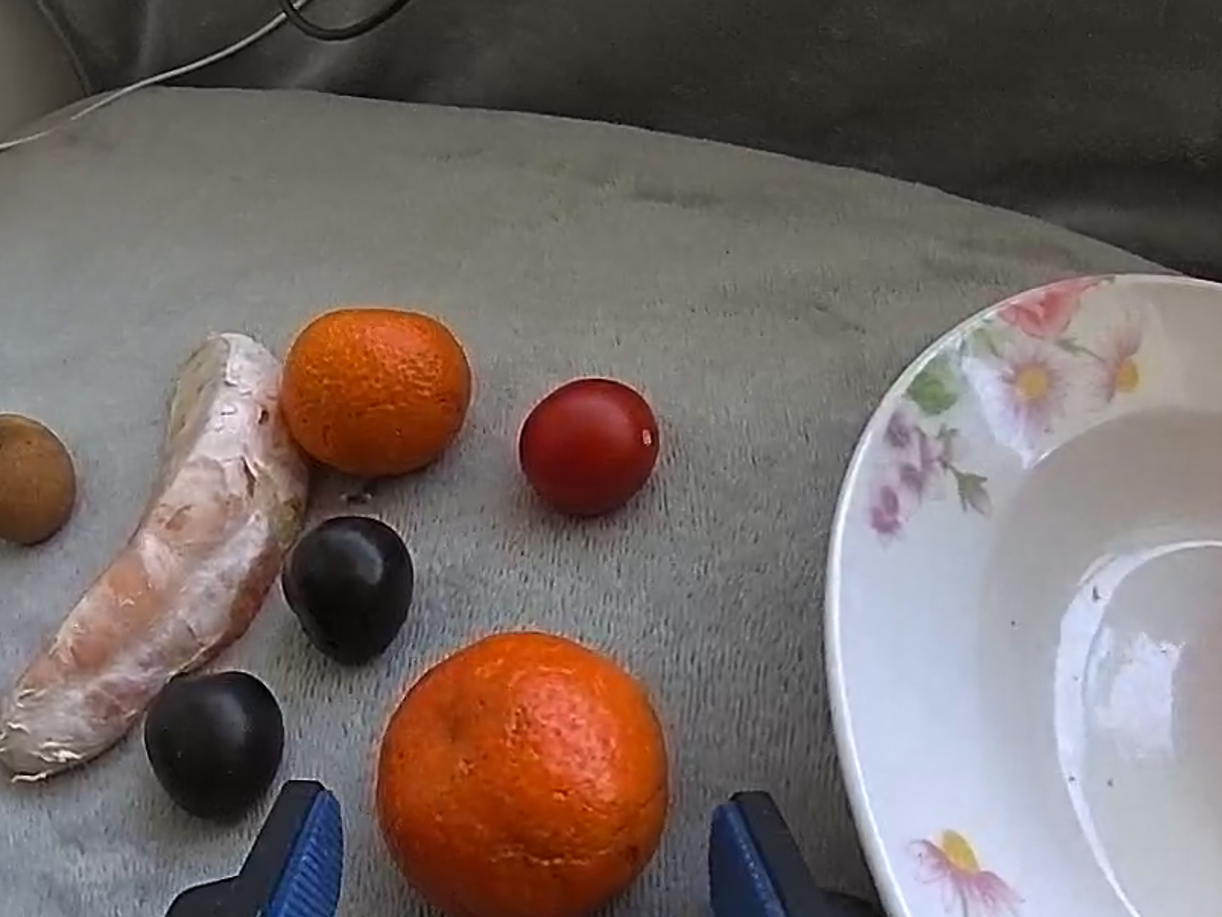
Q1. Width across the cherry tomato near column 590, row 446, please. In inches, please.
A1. around 1.0 inches

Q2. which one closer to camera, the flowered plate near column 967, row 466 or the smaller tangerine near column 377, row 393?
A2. the flowered plate

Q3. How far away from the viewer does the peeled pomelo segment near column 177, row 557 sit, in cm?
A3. around 16.0 centimeters

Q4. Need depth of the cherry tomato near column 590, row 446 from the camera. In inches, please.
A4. around 6.4 inches

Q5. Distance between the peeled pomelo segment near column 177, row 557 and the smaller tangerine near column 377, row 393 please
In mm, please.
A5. around 47 millimeters

